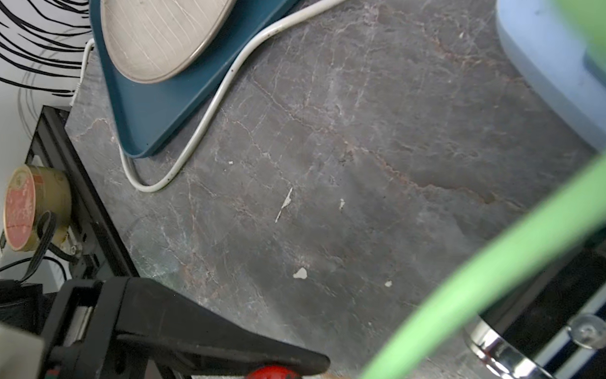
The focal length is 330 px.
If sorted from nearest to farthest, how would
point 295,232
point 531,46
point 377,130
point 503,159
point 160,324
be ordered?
point 160,324 < point 531,46 < point 503,159 < point 377,130 < point 295,232

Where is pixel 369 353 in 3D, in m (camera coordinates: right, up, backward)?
(0.037, -0.087, -0.188)

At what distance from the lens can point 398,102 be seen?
193mm

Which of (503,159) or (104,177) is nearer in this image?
(503,159)

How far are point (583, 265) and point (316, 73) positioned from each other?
0.162 meters

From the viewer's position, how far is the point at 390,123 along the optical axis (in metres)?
0.194

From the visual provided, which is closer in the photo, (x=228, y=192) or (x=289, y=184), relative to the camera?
(x=289, y=184)

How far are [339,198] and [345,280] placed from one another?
46mm

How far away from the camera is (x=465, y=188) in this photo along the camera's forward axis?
17.3cm

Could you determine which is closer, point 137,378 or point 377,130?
point 137,378

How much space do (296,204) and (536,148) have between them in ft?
0.417

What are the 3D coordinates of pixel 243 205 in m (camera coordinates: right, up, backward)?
(-0.046, -0.011, -0.242)

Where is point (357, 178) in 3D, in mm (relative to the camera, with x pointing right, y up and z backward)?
(31, 6, -201)

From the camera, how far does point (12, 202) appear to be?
0.367m

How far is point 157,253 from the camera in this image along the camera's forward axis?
0.289 meters

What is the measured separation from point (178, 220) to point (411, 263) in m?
0.193

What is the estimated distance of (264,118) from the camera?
0.784ft

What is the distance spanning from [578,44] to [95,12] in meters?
0.422

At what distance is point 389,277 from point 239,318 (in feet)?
0.377

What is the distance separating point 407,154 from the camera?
0.616 ft

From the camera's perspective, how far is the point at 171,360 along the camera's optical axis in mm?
125

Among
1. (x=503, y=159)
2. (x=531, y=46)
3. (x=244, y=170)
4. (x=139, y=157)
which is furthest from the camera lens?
(x=139, y=157)

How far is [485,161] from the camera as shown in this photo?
170 millimetres
